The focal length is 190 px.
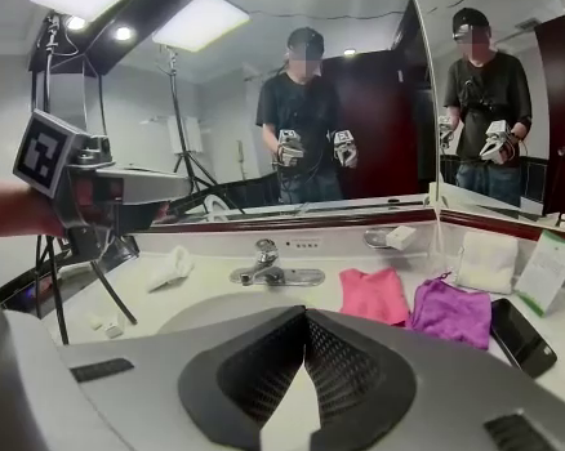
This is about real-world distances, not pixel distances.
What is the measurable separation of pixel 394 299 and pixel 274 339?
1.170ft

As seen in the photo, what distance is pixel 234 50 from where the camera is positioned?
4.791 feet

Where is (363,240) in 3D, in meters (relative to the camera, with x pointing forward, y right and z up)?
(0.497, 0.217, -0.043)

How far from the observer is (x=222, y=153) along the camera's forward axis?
2043 millimetres

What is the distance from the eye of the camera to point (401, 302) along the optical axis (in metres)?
0.33

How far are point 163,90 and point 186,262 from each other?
1733 mm

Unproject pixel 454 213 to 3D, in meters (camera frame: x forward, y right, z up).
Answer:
(0.364, 0.413, 0.023)

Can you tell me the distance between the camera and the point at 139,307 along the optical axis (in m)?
0.48

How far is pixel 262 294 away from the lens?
0.48 meters

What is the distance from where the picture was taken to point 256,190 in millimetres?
2148

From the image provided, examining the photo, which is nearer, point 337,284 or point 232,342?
point 232,342

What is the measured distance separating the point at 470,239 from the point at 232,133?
7.044 ft

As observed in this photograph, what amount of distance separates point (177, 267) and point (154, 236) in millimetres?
315

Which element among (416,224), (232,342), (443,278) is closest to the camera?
(232,342)

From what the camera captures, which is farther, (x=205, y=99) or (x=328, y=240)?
(x=205, y=99)

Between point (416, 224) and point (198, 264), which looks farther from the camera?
point (198, 264)

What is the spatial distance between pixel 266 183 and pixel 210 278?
1742 mm

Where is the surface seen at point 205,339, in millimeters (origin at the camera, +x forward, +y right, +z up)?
(70, -30, -44)

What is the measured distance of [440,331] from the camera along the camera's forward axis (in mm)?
237

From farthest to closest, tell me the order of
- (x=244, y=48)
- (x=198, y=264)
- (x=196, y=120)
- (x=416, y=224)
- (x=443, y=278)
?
(x=196, y=120) > (x=244, y=48) > (x=198, y=264) > (x=416, y=224) > (x=443, y=278)

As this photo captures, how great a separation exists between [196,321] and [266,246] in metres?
0.24

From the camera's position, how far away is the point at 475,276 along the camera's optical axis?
11.67 inches

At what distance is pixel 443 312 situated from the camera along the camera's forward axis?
10.58 inches
